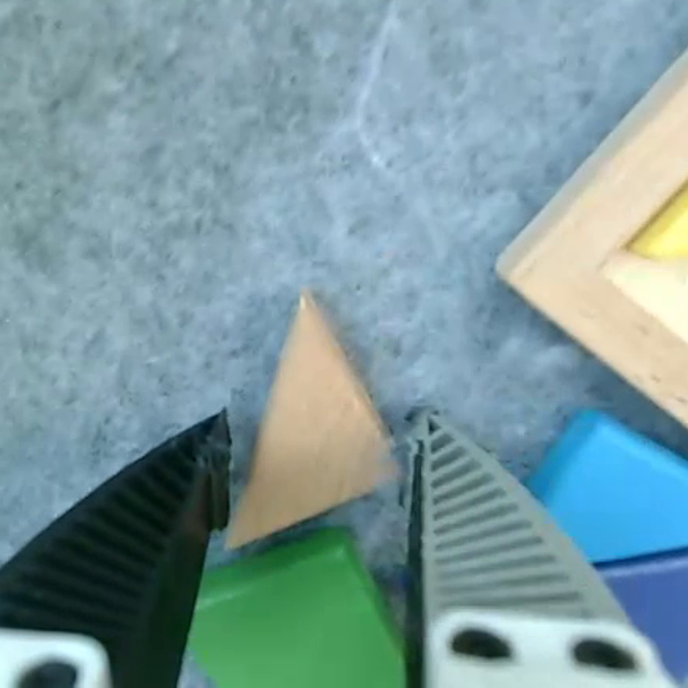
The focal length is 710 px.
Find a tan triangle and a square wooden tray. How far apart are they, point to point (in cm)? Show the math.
Tan triangle: at (311, 388), depth ≈ 11.3 cm
Square wooden tray: at (587, 232), depth ≈ 9.7 cm
Difference across the image ≈ 4.3 cm
Depth difference = 11.3 - 9.7 = 1.6 cm
Total distance = sqrt(difference across the image^2 + depth difference^2) = sqrt(4.3^2 + 1.6^2) = 4.6 cm
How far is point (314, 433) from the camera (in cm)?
11.5
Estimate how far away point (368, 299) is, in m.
0.112
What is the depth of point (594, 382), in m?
0.115
